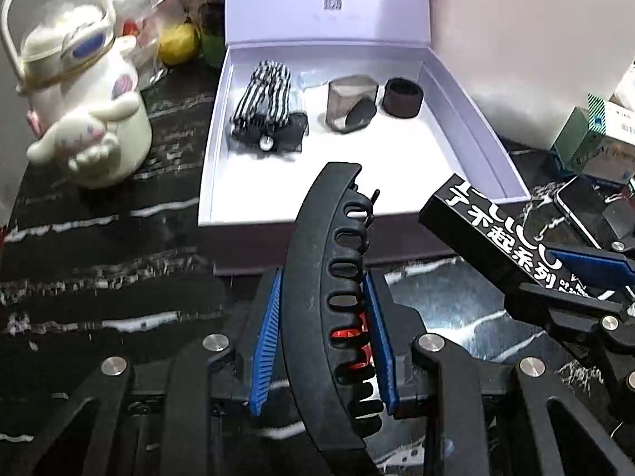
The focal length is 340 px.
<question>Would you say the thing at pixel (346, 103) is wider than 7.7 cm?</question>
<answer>No</answer>
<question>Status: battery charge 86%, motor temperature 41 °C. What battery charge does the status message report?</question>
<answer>The status message reports a battery charge of 86%.</answer>
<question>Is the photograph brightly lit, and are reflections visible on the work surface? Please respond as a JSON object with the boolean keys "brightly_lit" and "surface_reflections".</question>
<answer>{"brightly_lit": true, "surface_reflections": true}</answer>
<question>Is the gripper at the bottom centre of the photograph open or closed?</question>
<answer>The gripper is partly open, with its jaws on either side of a black, curved, toothed object.</answer>
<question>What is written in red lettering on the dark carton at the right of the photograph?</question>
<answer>The lettering on the dark carton is white rather than red, and it consists of Chinese characters that include "了不起系列".</answer>
